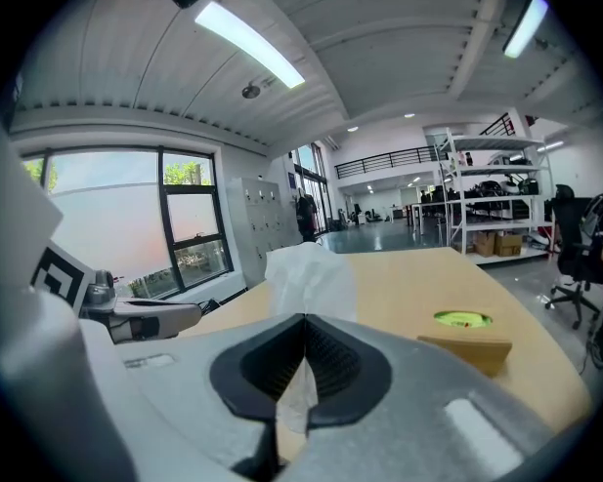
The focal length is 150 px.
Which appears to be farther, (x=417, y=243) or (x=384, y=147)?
(x=384, y=147)

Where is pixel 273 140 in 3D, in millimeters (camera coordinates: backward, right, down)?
(-2665, -592, -2059)

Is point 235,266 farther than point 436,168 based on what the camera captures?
No

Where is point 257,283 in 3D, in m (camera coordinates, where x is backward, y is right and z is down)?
(-2.217, -0.684, 0.659)

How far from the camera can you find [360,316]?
369mm

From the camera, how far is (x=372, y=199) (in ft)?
14.947

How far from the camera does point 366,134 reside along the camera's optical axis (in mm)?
3793

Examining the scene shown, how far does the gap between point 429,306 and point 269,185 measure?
2549mm

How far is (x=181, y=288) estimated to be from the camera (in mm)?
1697

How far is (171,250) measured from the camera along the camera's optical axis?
1.645 meters

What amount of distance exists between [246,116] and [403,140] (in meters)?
4.253

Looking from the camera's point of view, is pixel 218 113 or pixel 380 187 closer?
pixel 218 113

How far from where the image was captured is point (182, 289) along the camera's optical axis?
5.590 feet

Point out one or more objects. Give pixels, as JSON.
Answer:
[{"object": "box", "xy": [469, 337]}]

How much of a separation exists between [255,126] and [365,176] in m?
3.517

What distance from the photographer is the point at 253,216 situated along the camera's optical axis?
6.873 feet

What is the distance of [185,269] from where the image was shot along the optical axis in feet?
6.029

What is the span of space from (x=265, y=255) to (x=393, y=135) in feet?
15.940
